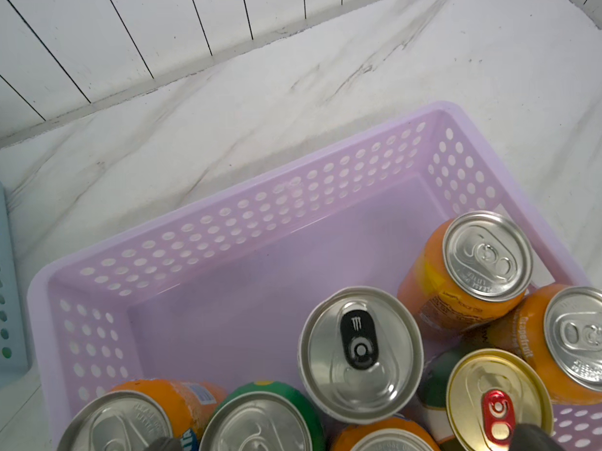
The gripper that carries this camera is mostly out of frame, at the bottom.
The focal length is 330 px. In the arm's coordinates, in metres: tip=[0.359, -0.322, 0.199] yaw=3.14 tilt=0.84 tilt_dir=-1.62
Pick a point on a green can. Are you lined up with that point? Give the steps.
Green can: pixel (261, 448)
Going straight down, the gripper lands at: (322, 429)
Gap right in the image ≈ -0.028 m
Gap up in the image ≈ -0.008 m
Image right, in the arm's axes = (cos(yaw), sin(yaw)) = (cos(3.14), sin(3.14)) = (-1.000, 0.002)
Image up, in the arm's axes = (-sin(yaw), cos(yaw)) = (-0.002, -1.000)
Move = gap right × image right + gap up × image up = -0.028 × (-1.000, 0.002) + (-0.008) × (-0.002, -1.000) = (0.028, 0.008) m
New position = tip + move = (0.359, -0.322) + (0.028, 0.008) = (0.387, -0.314) m
Distance to move = √(0.028² + 0.008²) = 0.029 m
Lined up (within 0.02 m)? 0.029 ≥ 0.02, so no
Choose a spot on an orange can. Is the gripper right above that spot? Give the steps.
Orange can: pixel (571, 329)
Going straight down, the gripper lands at: (322, 429)
Gap right in the image ≈ 0.134 m
Gap up in the image ≈ 0.044 m
Image right, in the arm's axes = (cos(yaw), sin(yaw)) = (cos(3.14), sin(3.14)) = (-1.000, 0.002)
Image up, in the arm's axes = (-sin(yaw), cos(yaw)) = (-0.002, -1.000)
Move = gap right × image right + gap up × image up = 0.134 × (-1.000, 0.002) + 0.044 × (-0.002, -1.000) = (-0.134, -0.044) m
New position = tip + move = (0.359, -0.322) + (-0.134, -0.044) = (0.225, -0.366) m
Distance to move = √((-0.134)² + (-0.044)²) = 0.141 m
Lined up (within 0.02 m)? 0.141 ≥ 0.02, so no
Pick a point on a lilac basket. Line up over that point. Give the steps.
Lilac basket: pixel (191, 297)
Going straight down, the gripper lands at: (322, 429)
Gap right in the image ≈ -0.111 m
Gap up in the image ≈ 0.091 m
Image right, in the arm's axes = (cos(yaw), sin(yaw)) = (cos(3.14), sin(3.14)) = (-1.000, 0.002)
Image up, in the arm's axes = (-sin(yaw), cos(yaw)) = (-0.002, -1.000)
Move = gap right × image right + gap up × image up = -0.111 × (-1.000, 0.002) + 0.091 × (-0.002, -1.000) = (0.111, -0.091) m
New position = tip + move = (0.359, -0.322) + (0.111, -0.091) = (0.470, -0.413) m
Distance to move = √(0.111² + (-0.091)²) = 0.144 m
Lined up before moving (within 0.02 m)? 0.144 ≥ 0.02, so no
